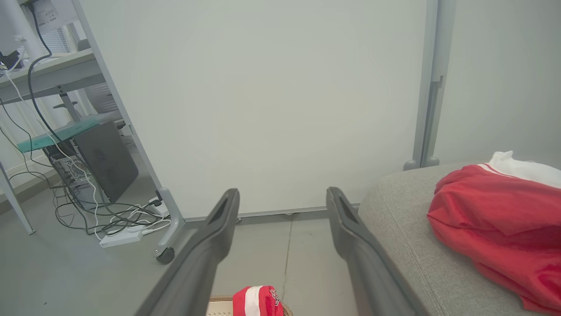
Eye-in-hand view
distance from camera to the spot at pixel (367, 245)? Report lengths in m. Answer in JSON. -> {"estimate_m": 0.073}
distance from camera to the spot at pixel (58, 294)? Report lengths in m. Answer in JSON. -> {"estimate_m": 0.771}
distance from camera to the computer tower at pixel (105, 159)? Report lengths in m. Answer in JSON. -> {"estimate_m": 1.415}
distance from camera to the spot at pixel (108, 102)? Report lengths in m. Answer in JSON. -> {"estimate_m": 2.087}
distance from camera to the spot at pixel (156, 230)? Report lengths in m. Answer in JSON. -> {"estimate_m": 1.043}
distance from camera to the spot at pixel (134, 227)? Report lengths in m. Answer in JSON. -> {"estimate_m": 1.057}
